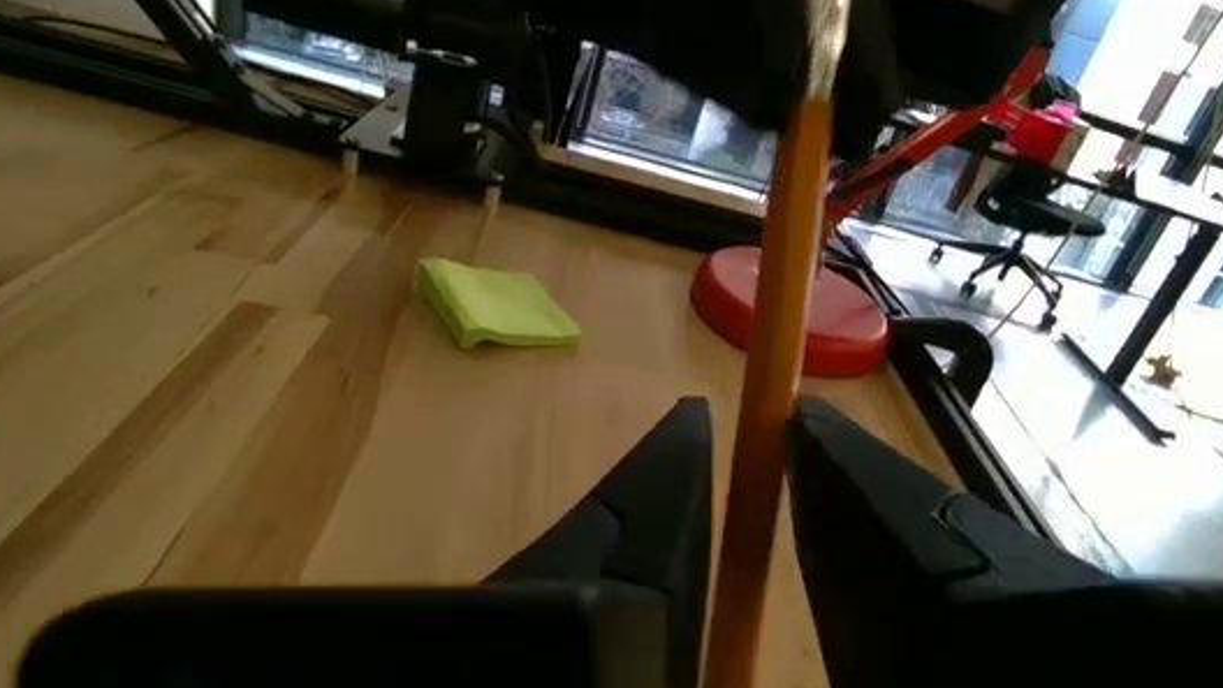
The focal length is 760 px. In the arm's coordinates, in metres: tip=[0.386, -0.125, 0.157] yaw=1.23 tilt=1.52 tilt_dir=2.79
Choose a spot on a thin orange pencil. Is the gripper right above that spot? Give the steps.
Thin orange pencil: at (772, 355)
Where the gripper would land: (762, 428)
Gap right in the picture ≈ -0.003 m
Gap up in the picture ≈ -0.002 m
Picture right, in the arm's axes = (cos(yaw), sin(yaw)) = (cos(1.23), sin(1.23)) = (0.334, 0.942)
Picture up, in the arm's axes = (-sin(yaw), cos(yaw)) = (-0.942, 0.334)
Move = gap right × picture right + gap up × picture up = -0.003 × (0.334, 0.942) + (-0.002) × (-0.942, 0.334) = (0.001, -0.003) m
Target = tip + move = (0.386, -0.125) + (0.001, -0.003) = (0.387, -0.128) m
Length of the move = √(0.001² + (-0.003)²) = 0.003 m
Lined up (within 0.02 m)? 0.003 < 0.02, so yes
